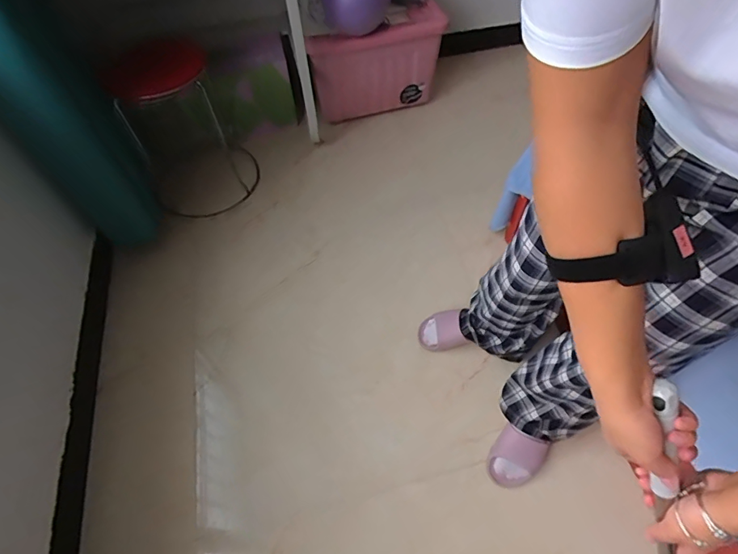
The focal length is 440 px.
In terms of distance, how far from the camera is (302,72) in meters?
1.29

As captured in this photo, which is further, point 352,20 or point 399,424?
point 352,20

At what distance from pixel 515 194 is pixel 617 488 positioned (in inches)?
28.35

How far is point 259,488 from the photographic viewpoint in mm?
961

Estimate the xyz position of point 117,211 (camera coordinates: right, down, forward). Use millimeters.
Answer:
(-743, -194, 1288)

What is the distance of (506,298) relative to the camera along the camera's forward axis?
77.8cm

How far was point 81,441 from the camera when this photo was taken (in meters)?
0.95

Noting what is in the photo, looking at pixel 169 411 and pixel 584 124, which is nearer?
pixel 584 124

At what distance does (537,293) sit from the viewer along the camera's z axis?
0.71 m

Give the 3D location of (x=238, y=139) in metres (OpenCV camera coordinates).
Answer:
(-0.430, -0.453, 1.438)

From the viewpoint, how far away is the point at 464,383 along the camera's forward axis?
3.569 feet

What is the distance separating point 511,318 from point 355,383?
48.3cm

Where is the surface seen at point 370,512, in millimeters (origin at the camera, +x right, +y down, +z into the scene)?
(3, 514, 952)

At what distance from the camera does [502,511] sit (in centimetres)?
94.7

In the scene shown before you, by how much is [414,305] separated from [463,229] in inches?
12.74

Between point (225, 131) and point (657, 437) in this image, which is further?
point (225, 131)

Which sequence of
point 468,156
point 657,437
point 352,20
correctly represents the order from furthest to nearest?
point 468,156, point 352,20, point 657,437

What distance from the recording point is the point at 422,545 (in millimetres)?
914

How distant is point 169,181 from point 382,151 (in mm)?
735

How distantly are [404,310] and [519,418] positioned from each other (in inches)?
17.81

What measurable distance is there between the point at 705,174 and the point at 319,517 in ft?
3.02

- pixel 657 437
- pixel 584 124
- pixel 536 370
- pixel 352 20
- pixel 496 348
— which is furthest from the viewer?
pixel 352 20

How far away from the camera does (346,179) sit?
156.7 centimetres
